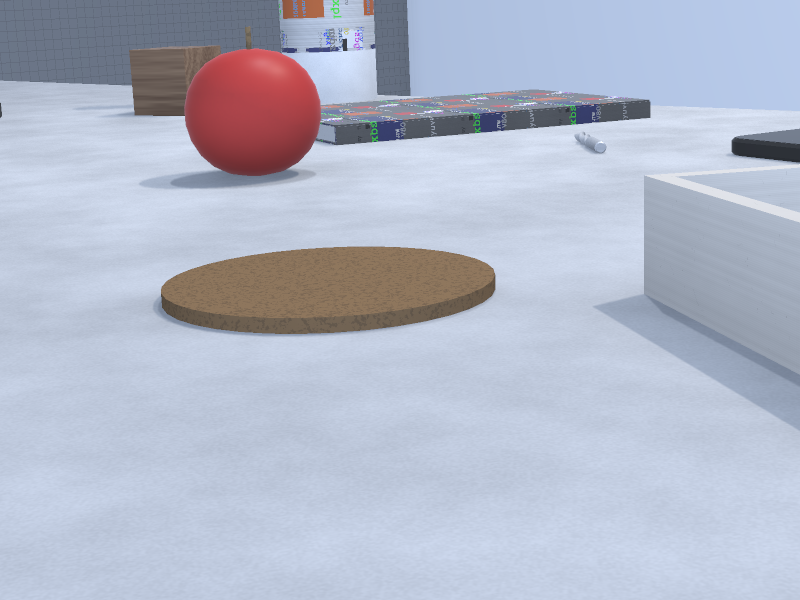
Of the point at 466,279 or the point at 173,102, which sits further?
the point at 173,102

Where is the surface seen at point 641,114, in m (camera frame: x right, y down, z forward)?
(0.150, -0.115, 0.807)

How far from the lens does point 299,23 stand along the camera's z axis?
102.2 centimetres

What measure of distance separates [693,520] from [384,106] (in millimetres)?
664

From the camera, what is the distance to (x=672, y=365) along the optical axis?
0.911ft

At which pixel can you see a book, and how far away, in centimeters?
[470, 114], 76.0 centimeters

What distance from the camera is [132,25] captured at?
178.82 inches

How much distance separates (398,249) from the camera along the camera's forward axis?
15.63 inches

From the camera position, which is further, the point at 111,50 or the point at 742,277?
the point at 111,50

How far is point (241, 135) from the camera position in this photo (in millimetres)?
581

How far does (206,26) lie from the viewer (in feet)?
15.646

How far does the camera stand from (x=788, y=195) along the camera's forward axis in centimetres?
34.1

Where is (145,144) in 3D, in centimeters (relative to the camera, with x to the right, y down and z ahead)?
(-15.1, -9.3, 77.5)

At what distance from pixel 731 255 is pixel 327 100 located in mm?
763

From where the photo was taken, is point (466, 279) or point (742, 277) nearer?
point (742, 277)

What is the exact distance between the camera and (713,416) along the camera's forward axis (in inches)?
9.60

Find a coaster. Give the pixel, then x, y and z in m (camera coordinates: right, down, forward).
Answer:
[328, 290], at (-0.019, -0.003, 0.345)

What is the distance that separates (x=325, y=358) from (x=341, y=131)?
447 millimetres

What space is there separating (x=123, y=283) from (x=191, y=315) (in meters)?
0.061
